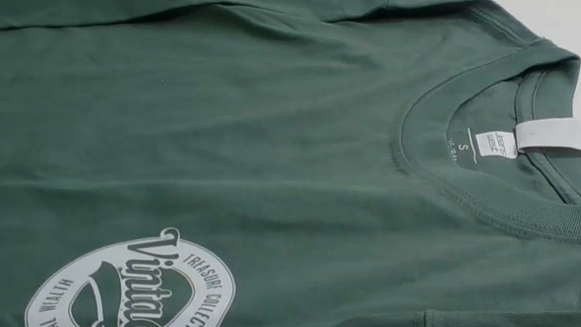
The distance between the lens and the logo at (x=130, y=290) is 36.8 centimetres.
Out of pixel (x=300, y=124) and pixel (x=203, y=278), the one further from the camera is pixel (x=300, y=124).
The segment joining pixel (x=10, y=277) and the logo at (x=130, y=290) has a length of 5.2 centimetres.
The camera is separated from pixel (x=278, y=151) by 45.5 centimetres.
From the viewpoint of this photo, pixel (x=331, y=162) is 44.2 centimetres away.
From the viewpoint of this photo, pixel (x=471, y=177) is 42.2 centimetres away.
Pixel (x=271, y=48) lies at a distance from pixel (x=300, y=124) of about 9.6 centimetres.
